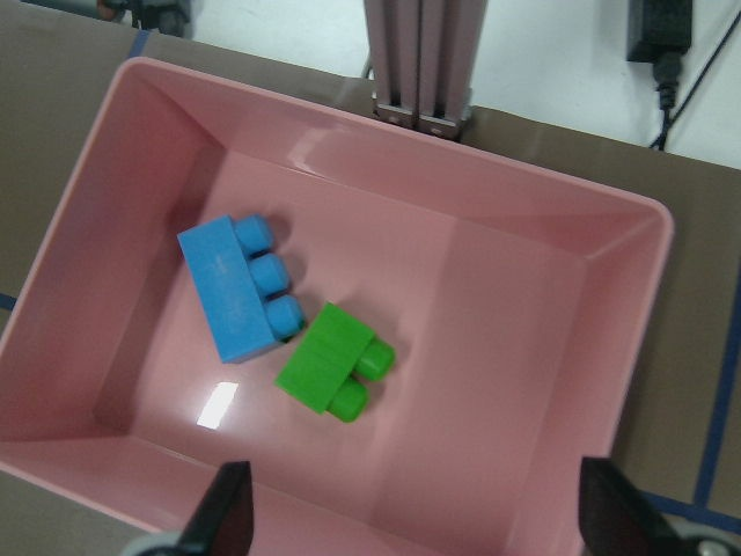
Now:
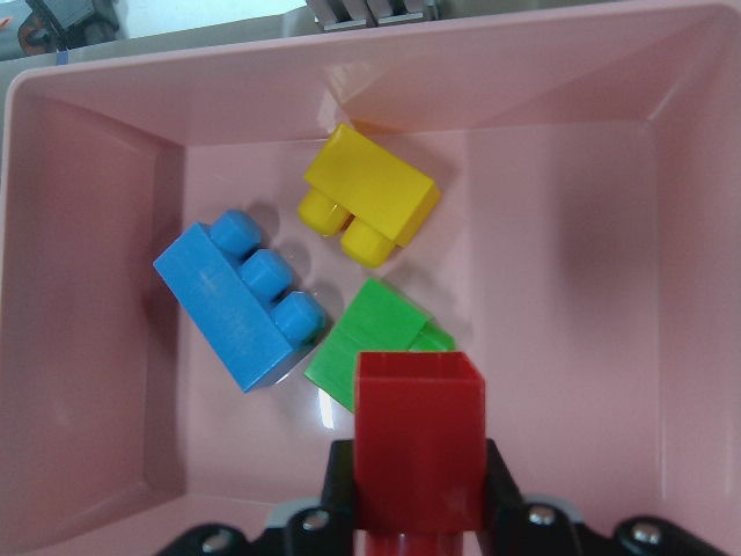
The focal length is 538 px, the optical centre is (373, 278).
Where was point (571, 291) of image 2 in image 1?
[494, 361]
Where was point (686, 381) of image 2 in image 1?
[555, 450]
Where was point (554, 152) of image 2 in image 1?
[512, 255]
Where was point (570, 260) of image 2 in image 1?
[500, 338]
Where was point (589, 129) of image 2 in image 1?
[542, 248]
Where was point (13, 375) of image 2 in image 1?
[43, 289]
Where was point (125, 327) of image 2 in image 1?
[130, 278]
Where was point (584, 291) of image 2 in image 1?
[503, 364]
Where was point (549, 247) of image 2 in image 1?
[488, 324]
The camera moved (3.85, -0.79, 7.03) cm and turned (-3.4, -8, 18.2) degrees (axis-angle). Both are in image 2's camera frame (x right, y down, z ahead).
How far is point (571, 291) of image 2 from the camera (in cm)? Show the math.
In image 1: (494, 361)
Lens distortion: small
Without the rotation = (494, 361) rotated by (3.4, 8, -18.2) degrees = (590, 276)
Disparity in x = 590 − 571 = 19 px
Pixels from centre = 590 − 373 = 217 px
Depth = (focal length × move right − pixels from centre × move ahead) ÷ disparity = (538 × 3.85 − 217 × 7.03) ÷ 19 = (2071.3 − 1525.51) ÷ 19 = 545.79 ÷ 19 = 28.7 cm
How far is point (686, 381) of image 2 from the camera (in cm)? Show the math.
In image 1: (555, 450)
Lens distortion: small
Without the rotation = (555, 450) rotated by (3.4, 8, -18.2) degrees = (682, 345)
Disparity in y = 345 − 381 = -36 px
Pixels from centre = 345 − 278 = 67 px
Depth = (focal length × move down − pixels from centre × move ahead) ÷ disparity = (538 × (-0.79) − 67 × 7.03) ÷ (-36) = (-425.02 − 471.01) ÷ (-36) = -896.03 ÷ (-36) = 24.9 cm
